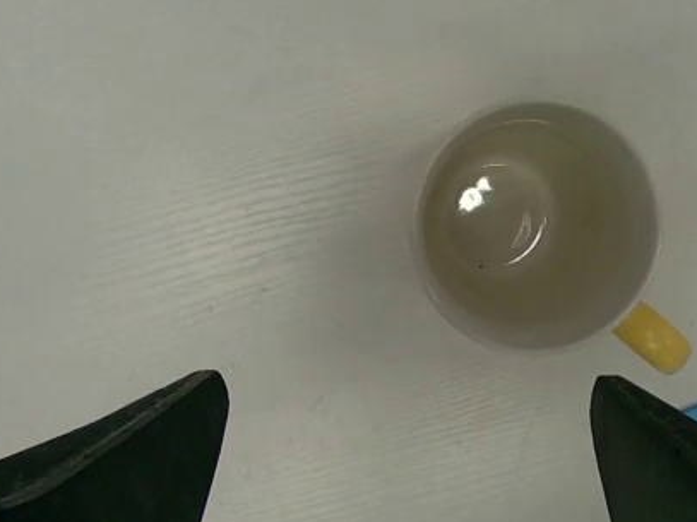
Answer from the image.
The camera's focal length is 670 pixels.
Would pushing the pale yellow mug toward the gripper mean moving it rightward in the camera's view? -> No
If you covered the left half of this photo with your hand, would most of the pale yellow mug still be visible? -> Yes
